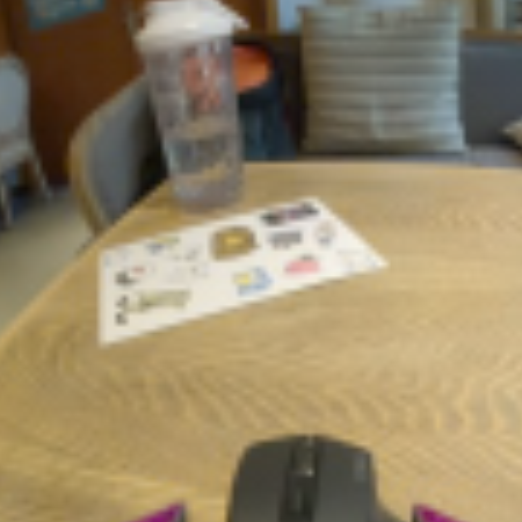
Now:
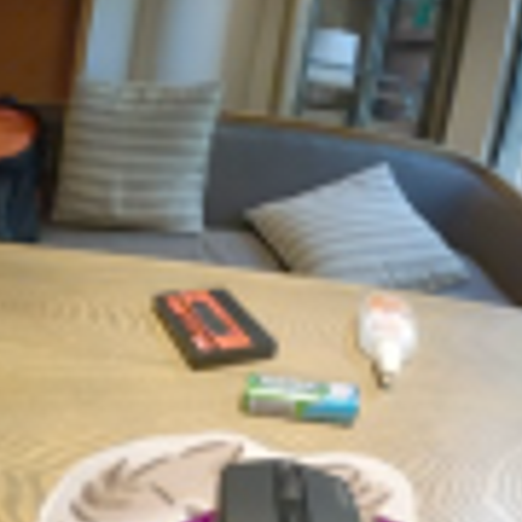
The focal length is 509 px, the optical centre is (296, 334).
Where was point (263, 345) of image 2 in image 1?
out of view
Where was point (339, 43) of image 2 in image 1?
out of view
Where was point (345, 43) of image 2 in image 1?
out of view
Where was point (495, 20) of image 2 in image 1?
out of view
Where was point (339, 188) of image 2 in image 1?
out of view
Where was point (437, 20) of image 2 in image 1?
out of view
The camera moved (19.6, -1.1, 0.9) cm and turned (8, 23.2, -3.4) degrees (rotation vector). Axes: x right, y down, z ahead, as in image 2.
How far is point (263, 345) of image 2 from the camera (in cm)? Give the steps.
Match in image 1: out of view, so can't triangulate
Estimated depth ≈ 44.5 cm
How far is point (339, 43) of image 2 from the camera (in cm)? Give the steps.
Match in image 1: out of view, so can't triangulate
Estimated depth ≈ 212.9 cm
